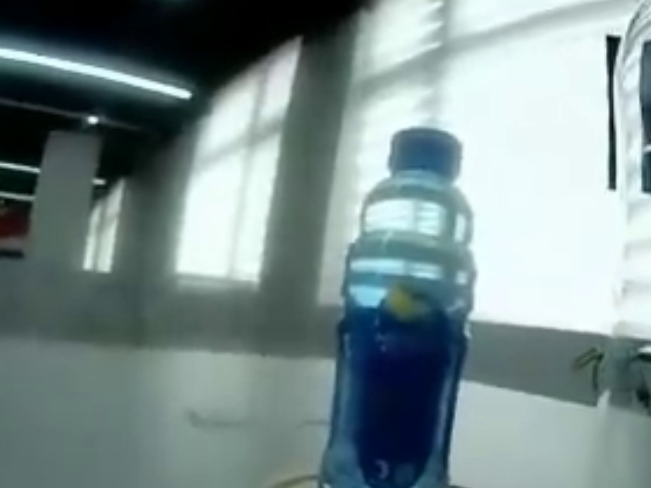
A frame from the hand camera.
* **viewer distance to the surface at (425, 423):** 0.22 m
* **distance from the surface at (533, 136) to the surface at (339, 258):** 1.10 m
* **straight-line distance the surface at (425, 423) to the surface at (540, 80):** 1.77 m
* **the surface at (540, 80) depth (from camera):** 1.66 m
* **distance from camera to the surface at (528, 328):** 1.47 m
* **depth of the surface at (339, 258):** 2.38 m
